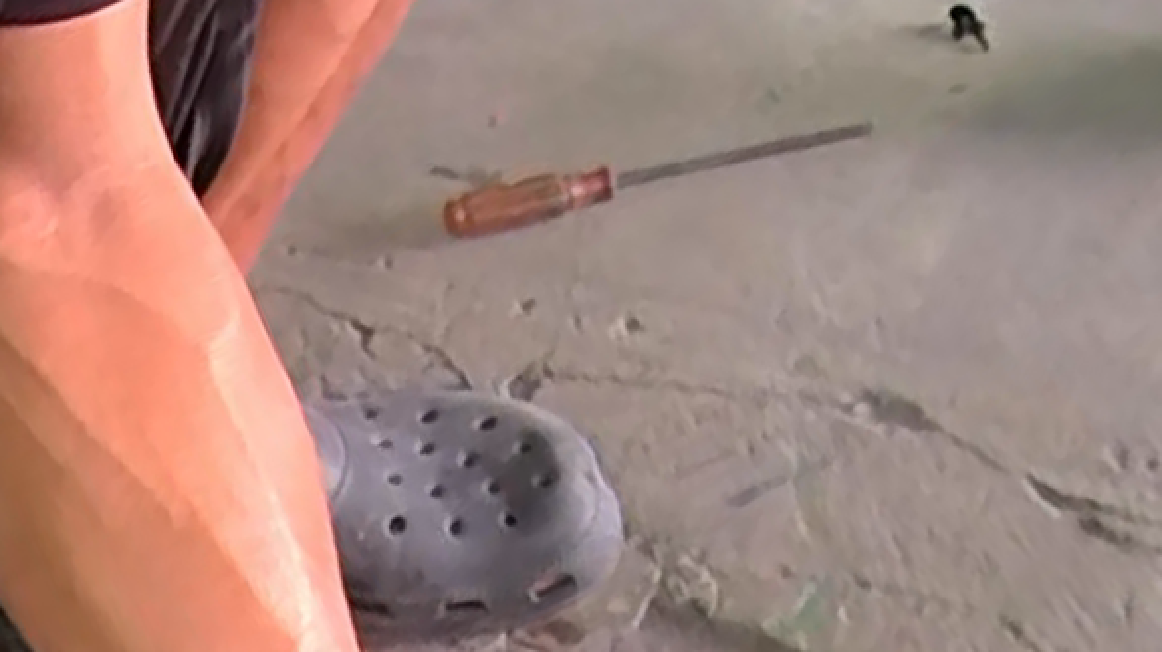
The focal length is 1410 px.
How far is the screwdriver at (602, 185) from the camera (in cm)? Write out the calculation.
Edges: (445, 228), (871, 123)
True size across the line of sight: about 22.9 cm
Size in pixels = sqrt((871 - 445)^2 + (228 - 123)^2) = 439 px
Distance = focal length * true size / size in pixels = 1410 * 22.9 / 439 = 73.6 cm
